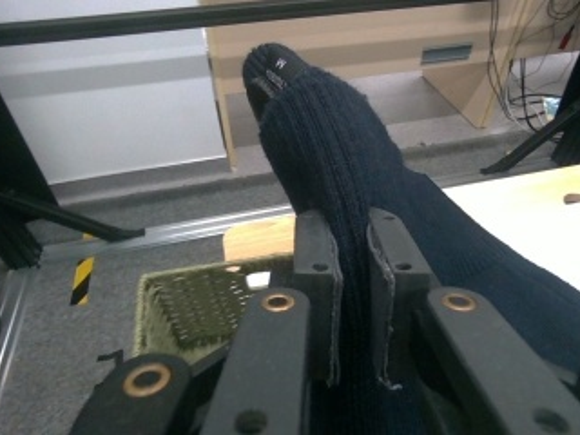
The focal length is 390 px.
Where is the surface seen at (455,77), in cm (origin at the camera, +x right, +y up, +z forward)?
(81.7, 69.2, 190.1)

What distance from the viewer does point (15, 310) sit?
116.5 centimetres

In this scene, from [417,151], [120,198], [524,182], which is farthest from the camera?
[417,151]

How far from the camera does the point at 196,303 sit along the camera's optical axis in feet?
1.259

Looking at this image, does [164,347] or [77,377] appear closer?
[164,347]

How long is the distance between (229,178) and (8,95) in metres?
0.756

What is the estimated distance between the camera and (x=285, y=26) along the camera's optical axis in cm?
132.5

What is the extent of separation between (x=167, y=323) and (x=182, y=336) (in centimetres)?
3.9

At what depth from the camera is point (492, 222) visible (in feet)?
1.778

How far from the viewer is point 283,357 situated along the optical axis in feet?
0.188

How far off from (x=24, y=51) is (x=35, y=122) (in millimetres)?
233

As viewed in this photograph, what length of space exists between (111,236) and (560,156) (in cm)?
175.8

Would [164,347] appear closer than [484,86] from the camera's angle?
Yes

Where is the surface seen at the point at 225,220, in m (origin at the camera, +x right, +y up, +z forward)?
(-0.229, -0.010, 1.421)

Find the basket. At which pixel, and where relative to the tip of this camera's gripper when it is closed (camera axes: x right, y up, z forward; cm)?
[198, 303], offset (-10.2, -7.6, 27.1)

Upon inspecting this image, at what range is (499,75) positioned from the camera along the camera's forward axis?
1.636m

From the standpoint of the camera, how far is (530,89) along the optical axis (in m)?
1.808

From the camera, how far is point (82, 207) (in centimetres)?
149.5
